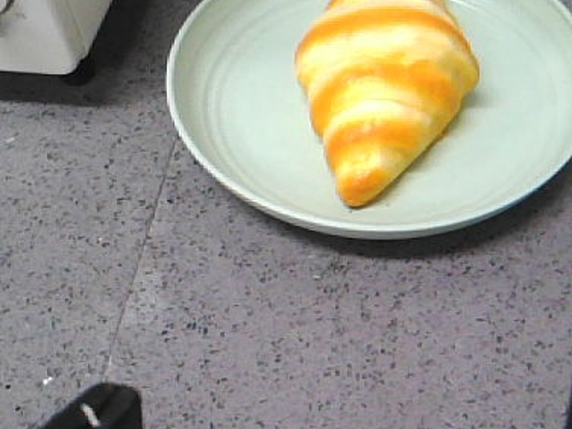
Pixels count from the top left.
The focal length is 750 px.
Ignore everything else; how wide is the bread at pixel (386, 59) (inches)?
Roughly 3 in.
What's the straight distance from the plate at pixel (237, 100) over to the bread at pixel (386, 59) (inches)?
Best guess: 3 in.
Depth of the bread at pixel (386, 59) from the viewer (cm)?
That's 32 cm.
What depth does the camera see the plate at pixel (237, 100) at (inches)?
14 in or so.
